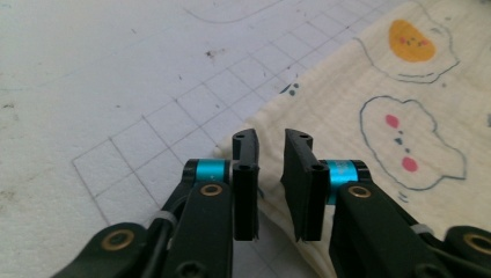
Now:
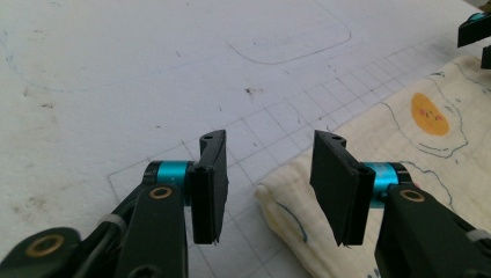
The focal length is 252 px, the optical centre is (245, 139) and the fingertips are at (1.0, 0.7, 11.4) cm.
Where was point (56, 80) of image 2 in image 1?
[14, 80]
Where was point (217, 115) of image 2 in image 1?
[177, 84]
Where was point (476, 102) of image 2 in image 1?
[471, 16]
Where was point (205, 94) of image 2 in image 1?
[163, 66]
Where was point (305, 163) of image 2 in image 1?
[263, 119]
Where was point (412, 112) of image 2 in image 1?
[390, 43]
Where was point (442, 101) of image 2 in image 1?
[428, 23]
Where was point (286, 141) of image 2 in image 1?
[251, 97]
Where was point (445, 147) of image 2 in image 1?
[429, 72]
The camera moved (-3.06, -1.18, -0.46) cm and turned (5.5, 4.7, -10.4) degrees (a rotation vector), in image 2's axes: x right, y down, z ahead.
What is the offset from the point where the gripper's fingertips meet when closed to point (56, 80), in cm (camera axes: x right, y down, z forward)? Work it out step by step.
Same point in image 1: (14, 80)
Lens distortion: small
With the camera's turn undone = (14, 80) rotated by (-5.5, -4.7, 10.4) degrees = (-6, 57)
Disparity in x = -6 - 56 = -62 px
Pixels from centre = -6 - 245 = -251 px
Depth = (focal length * move right - pixels from centre * move ahead) / disparity = (252 * (-3.06) - (-251) * (-0.46)) / (-62) = (-771.12 - 115.46) / (-62) = -886.58 / (-62) = 14.3 cm
Right of the camera ≈ -10.9 cm
Down from the camera ≈ -3.4 cm
From the fingertips = (right, down, depth) - fingertips = (-10.9, -3.4, 14.3) - (1.0, 0.7, 11.4) = (-11.9, -4.1, 2.9) cm
Would the fingertips close on that exact spot? no
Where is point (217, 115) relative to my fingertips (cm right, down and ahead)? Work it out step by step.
Same point in image 1: (177, 84)
Lens distortion: small
With the camera's turn undone = (177, 84) rotated by (-5.5, -4.7, 10.4) degrees = (165, 95)
Disparity in x = 165 - 217 = -52 px
Pixels from centre = 165 - 245 = -80 px
Depth = (focal length * move right - pixels from centre * move ahead) / disparity = (252 * (-3.06) - (-80) * (-0.46)) / (-52) = (-771.12 - 36.8) / (-52) = -807.92 / (-52) = 15.5 cm
Right of the camera = (x - centre x) * depth / focal length = (217 - 245) * 15.5 / 252 = -1.7 cm
Down from the camera = (y - centre y) * depth / focal length = (115 - 139) * 15.5 / 252 = -1.5 cm
From the fingertips = (right, down, depth) - fingertips = (-1.7, -1.5, 15.5) - (1.0, 0.7, 11.4) = (-2.7, -2.2, 4.1) cm
Would the fingertips close on that exact spot? no
